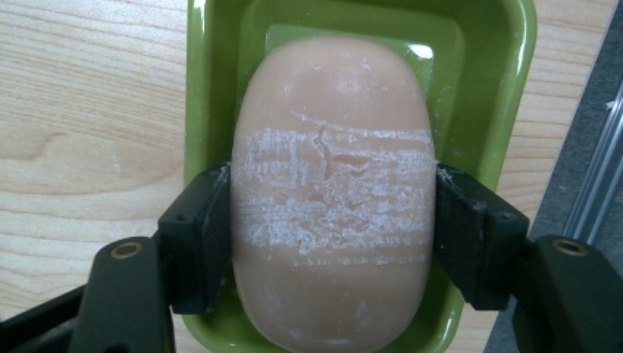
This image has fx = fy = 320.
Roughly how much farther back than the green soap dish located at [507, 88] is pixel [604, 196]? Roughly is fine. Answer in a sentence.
From the viewpoint, pixel [604, 196] is farther than the green soap dish located at [507, 88] by approximately 73 cm.
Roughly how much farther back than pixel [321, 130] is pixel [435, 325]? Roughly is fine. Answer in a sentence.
From the viewpoint, pixel [435, 325] is farther than pixel [321, 130] by approximately 3 cm.
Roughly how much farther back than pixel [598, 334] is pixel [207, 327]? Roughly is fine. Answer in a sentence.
From the viewpoint, pixel [207, 327] is farther than pixel [598, 334] by approximately 5 cm.
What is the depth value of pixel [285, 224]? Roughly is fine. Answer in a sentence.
Pixel [285, 224] appears at a camera distance of 8 cm.
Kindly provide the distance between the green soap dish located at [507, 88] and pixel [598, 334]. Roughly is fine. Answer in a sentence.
The 3D distance between the green soap dish located at [507, 88] and pixel [598, 334] comes to 6 cm.
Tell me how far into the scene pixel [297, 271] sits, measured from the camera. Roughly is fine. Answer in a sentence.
The distance between the camera and pixel [297, 271] comes out to 8 cm.
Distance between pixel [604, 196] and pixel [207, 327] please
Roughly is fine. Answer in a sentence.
The estimated distance from pixel [207, 327] to pixel [604, 196] is 108 cm.
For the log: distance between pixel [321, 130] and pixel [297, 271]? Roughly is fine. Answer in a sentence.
The distance separating pixel [321, 130] and pixel [297, 271] is roughly 4 cm.
